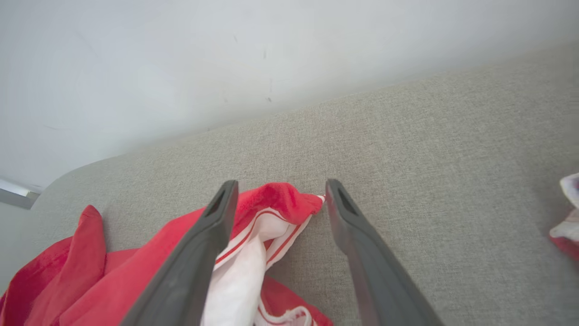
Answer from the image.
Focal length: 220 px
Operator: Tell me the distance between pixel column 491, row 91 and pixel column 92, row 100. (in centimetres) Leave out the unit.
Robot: 66.2
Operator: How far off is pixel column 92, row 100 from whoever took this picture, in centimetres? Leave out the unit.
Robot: 45.2
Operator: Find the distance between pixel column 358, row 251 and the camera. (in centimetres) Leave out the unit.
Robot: 7.1
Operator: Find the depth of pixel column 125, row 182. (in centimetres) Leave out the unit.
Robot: 32.1
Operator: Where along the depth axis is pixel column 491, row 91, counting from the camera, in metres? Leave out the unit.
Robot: 0.216
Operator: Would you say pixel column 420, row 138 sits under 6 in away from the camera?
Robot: No
